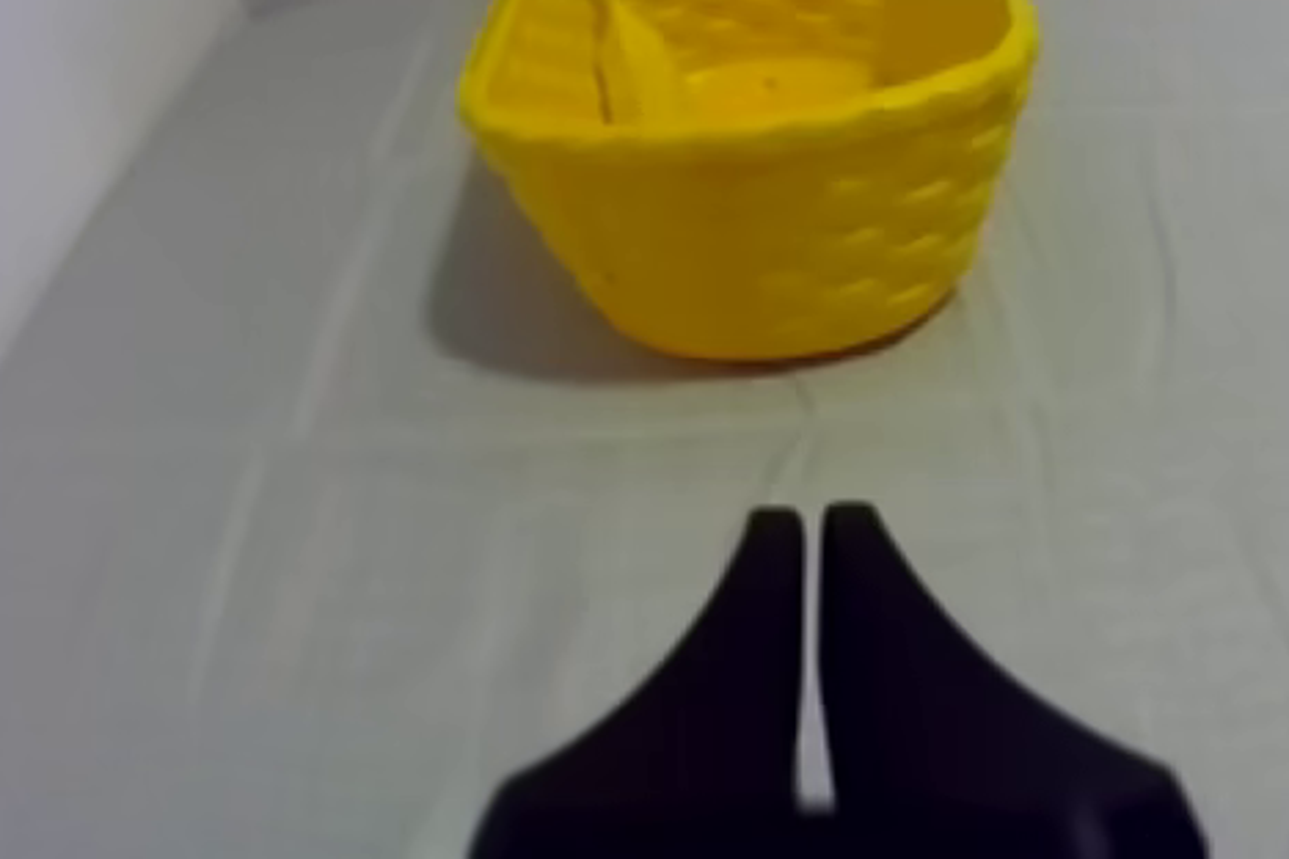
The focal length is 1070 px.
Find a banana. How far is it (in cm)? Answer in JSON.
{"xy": [637, 56], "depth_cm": 49.9}
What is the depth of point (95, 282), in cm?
48.1
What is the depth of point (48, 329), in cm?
45.7
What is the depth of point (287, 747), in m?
0.293
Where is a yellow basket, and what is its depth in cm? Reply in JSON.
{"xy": [780, 210], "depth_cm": 33.0}
